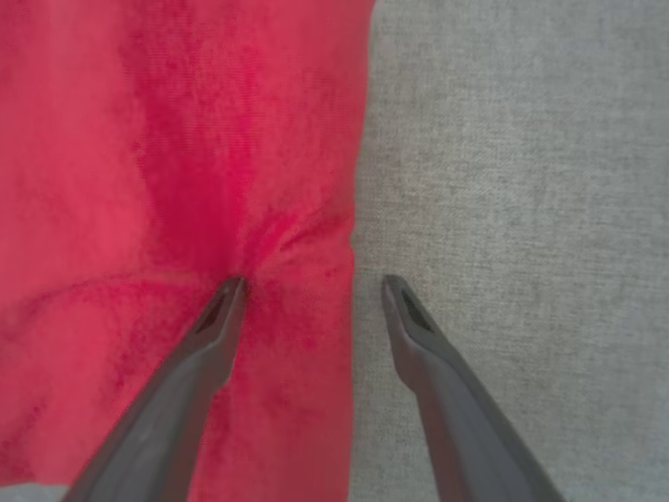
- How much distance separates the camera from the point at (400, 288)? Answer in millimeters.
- about 101 mm
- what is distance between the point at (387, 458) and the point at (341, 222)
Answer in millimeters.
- about 77 mm
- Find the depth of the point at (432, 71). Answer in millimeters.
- about 110 mm
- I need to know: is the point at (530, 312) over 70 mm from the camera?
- yes
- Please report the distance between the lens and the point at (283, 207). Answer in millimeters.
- about 111 mm
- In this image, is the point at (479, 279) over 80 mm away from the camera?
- yes
